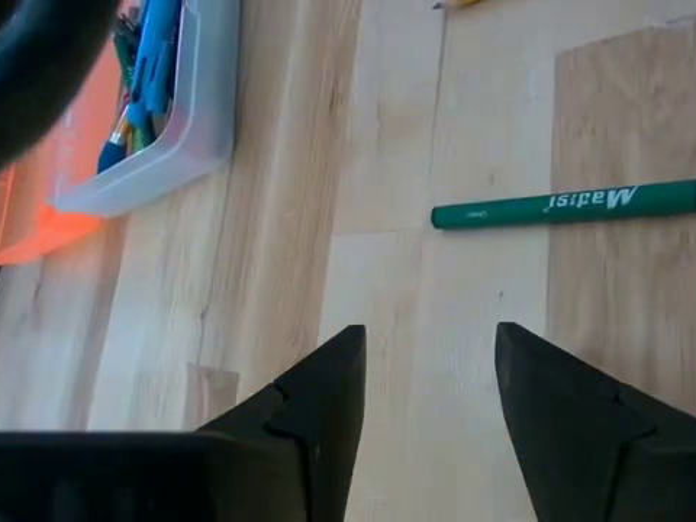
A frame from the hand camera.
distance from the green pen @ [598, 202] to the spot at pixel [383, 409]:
9.5 centimeters
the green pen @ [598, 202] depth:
12.2 centimeters
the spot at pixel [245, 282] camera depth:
22.3 centimeters
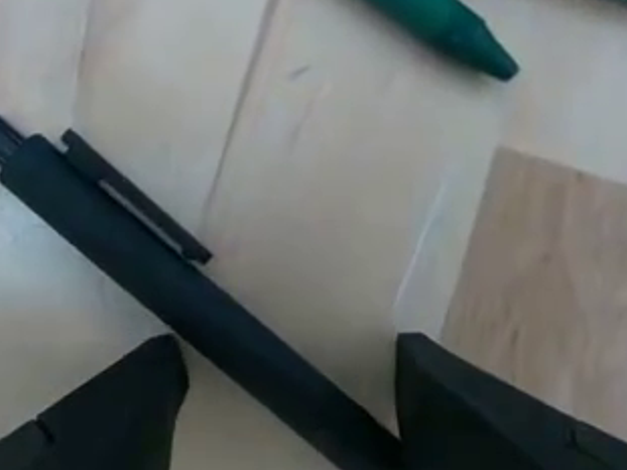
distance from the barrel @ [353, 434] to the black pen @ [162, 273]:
3.5 centimeters
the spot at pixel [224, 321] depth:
8.7 centimeters
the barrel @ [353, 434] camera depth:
9.3 centimeters
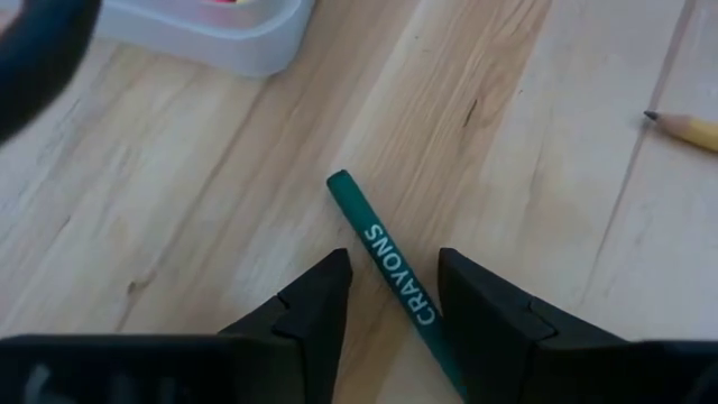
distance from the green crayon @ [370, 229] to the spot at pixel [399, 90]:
3.8 centimeters
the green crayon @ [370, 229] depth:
8.9 centimeters
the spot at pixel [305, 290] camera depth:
7.6 centimeters
